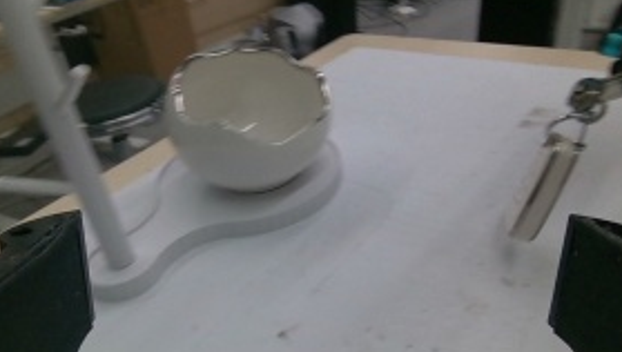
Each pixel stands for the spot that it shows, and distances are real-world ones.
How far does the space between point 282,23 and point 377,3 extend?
1234 mm

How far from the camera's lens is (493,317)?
11.37 inches

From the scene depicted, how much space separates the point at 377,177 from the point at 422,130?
3.81 inches

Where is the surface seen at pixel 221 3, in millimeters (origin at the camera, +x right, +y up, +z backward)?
(-545, 1042, -2957)

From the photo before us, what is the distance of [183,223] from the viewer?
1.224 feet

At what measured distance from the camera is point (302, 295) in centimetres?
31.6

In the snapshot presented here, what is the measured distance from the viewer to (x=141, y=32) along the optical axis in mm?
2094

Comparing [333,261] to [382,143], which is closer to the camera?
[333,261]

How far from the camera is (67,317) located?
0.249 ft

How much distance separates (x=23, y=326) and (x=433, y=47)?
2.489ft

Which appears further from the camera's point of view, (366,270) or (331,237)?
(331,237)

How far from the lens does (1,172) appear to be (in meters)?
1.908

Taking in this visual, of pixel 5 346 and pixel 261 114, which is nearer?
pixel 5 346

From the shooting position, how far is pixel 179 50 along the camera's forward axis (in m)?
2.299

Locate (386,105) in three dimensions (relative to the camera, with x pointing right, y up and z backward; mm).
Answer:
(83, 77, -554)

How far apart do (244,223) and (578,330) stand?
30.1 cm

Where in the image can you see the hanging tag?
[545, 183]

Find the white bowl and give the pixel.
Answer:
(248, 114)

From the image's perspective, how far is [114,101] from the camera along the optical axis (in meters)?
1.162
